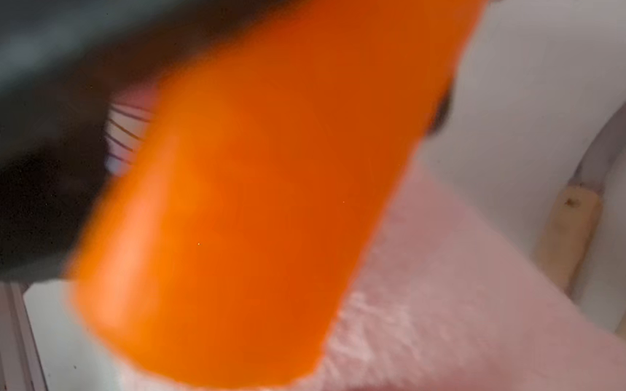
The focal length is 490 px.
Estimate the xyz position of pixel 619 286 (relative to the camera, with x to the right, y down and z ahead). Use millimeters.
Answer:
(148, 42, 267)

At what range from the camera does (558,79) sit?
1.171 feet

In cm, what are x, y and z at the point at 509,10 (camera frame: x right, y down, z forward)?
(15.1, -13.7, 41.7)

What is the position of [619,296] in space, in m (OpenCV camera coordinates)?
(0.147, 0.047, 0.264)

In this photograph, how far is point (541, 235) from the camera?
0.918 feet

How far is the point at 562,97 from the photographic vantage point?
13.66 inches

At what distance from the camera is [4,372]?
448 mm

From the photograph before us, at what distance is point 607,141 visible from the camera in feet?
1.030

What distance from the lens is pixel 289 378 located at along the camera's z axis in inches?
1.90

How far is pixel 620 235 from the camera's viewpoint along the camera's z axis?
0.280 metres

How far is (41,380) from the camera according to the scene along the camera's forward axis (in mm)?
421

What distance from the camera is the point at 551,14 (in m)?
0.394
